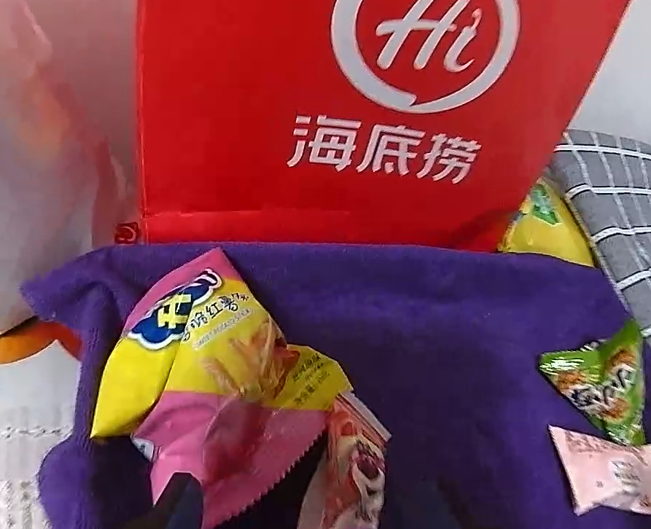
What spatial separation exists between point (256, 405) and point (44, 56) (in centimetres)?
18.1

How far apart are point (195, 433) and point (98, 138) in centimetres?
16.7

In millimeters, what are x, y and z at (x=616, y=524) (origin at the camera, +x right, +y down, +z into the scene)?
(163, 130, 176)

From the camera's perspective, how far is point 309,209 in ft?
0.736

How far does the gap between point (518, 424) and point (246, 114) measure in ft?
0.665

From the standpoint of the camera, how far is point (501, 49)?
0.178 metres

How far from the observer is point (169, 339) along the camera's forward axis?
13.9 cm

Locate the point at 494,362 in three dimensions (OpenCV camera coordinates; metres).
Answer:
(0.098, 0.053, 0.242)

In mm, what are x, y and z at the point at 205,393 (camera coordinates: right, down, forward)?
(-37, 38, 128)

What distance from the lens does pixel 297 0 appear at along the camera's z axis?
0.147 metres

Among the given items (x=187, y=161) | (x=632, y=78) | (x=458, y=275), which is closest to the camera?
(x=187, y=161)

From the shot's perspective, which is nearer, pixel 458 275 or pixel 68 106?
pixel 68 106

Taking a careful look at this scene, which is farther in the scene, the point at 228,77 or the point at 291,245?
the point at 291,245

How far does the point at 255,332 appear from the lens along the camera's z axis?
0.143 metres

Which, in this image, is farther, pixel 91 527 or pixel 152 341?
pixel 152 341

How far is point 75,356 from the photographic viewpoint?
187mm

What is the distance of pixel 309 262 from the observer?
22.6cm

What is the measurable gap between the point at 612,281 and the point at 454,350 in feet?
0.501

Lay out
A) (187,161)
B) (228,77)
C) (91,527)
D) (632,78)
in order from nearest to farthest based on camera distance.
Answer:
(91,527)
(228,77)
(187,161)
(632,78)

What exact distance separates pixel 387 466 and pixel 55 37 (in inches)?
11.88

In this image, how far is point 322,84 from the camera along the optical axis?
176 millimetres

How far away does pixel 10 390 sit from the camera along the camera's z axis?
0.538 feet

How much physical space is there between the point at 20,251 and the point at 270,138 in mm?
119
